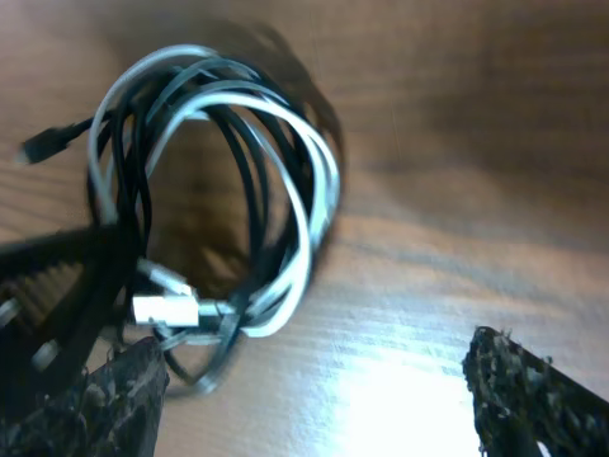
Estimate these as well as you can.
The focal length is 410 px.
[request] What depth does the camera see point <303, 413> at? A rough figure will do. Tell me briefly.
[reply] Point <303, 413> has a depth from the camera of 7 inches.
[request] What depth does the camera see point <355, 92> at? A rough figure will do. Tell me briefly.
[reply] Point <355, 92> has a depth from the camera of 7 inches.
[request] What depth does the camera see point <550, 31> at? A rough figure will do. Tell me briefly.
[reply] Point <550, 31> has a depth from the camera of 5 inches.
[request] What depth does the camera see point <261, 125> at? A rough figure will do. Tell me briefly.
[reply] Point <261, 125> has a depth from the camera of 7 inches.
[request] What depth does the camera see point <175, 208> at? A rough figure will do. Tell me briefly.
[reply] Point <175, 208> has a depth from the camera of 8 inches.
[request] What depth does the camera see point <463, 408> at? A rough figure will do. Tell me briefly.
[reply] Point <463, 408> has a depth from the camera of 6 inches.
